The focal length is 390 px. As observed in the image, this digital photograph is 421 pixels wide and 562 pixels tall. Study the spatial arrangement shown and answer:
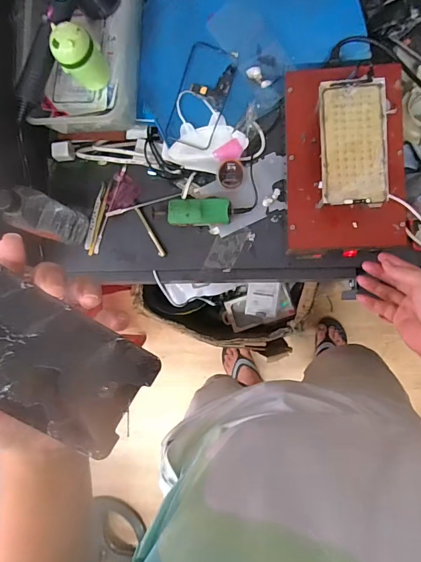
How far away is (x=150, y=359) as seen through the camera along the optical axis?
0.240 m

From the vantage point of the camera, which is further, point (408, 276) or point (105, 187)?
point (105, 187)

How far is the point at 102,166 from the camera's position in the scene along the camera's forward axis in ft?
2.162

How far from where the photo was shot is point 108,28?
1.916 feet

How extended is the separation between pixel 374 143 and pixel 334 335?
37.40 inches

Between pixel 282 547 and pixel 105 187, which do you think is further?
pixel 105 187

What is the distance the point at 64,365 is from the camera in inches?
9.16

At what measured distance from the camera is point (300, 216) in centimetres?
55.1

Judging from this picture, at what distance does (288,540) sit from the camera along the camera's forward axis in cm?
24.3

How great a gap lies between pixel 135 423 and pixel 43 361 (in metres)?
1.319

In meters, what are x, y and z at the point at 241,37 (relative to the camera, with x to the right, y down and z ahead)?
(0.046, -0.365, 0.581)

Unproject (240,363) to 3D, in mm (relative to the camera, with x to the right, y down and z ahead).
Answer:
(104, 289, 1353)

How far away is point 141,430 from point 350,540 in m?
1.325

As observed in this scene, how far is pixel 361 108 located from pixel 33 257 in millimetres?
521

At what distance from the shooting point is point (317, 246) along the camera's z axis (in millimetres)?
556

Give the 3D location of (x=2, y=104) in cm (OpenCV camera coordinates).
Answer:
(-27.8, -23.6, 51.6)

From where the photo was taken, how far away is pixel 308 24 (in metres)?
0.577

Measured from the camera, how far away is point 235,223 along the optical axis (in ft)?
2.073

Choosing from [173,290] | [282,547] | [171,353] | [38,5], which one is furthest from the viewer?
[171,353]

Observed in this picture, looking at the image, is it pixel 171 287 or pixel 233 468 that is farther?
pixel 171 287

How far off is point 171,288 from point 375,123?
2.550ft

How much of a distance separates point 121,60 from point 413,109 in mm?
445

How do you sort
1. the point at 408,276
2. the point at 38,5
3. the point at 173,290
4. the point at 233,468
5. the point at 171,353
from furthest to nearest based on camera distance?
the point at 171,353
the point at 173,290
the point at 38,5
the point at 408,276
the point at 233,468
